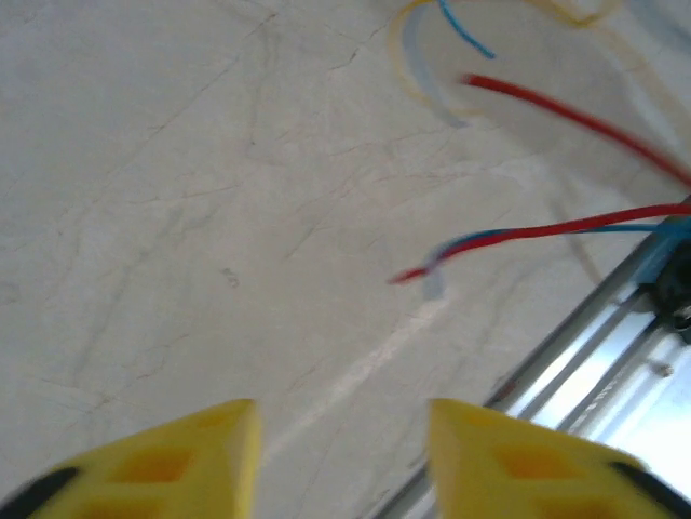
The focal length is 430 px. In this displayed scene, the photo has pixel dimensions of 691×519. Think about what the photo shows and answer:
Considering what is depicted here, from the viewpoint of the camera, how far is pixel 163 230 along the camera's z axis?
0.229 metres

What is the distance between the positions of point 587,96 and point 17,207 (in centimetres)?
38.6

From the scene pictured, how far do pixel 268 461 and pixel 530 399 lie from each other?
0.609 feet

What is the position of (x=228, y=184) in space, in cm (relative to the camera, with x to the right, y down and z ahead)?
(-6.3, -4.3, 24.1)

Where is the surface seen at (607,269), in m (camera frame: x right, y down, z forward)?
(0.208, 0.007, 0.326)

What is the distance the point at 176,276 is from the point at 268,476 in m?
0.125

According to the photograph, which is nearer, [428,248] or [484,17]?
[428,248]

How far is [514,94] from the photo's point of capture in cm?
30.5

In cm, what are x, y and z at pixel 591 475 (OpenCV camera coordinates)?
(3.7, 3.1, 6.1)

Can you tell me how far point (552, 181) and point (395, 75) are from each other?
141 mm

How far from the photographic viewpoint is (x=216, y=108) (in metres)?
0.240

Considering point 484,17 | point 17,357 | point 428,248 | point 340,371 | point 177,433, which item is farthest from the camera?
point 484,17

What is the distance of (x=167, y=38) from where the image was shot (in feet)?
0.766

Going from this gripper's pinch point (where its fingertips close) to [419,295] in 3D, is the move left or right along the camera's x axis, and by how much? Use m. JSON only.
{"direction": "right", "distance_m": 0.051}

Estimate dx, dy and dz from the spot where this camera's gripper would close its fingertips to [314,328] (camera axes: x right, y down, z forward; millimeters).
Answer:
(-15, 5, 160)

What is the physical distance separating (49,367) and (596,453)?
0.236 meters

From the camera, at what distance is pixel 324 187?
258mm

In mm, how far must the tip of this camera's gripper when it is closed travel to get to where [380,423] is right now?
184

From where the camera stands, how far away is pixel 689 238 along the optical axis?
0.351m

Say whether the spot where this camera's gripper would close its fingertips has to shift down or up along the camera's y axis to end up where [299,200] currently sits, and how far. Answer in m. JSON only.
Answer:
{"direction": "up", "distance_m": 0.071}

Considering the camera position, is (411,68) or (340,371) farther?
(411,68)

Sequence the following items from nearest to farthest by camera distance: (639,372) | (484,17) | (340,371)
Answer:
(340,371) < (484,17) < (639,372)

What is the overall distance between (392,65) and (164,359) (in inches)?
8.93

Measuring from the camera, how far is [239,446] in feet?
0.248

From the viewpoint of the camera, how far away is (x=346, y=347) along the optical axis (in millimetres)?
258

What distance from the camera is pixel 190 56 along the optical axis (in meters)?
0.237

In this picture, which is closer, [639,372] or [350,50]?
[350,50]
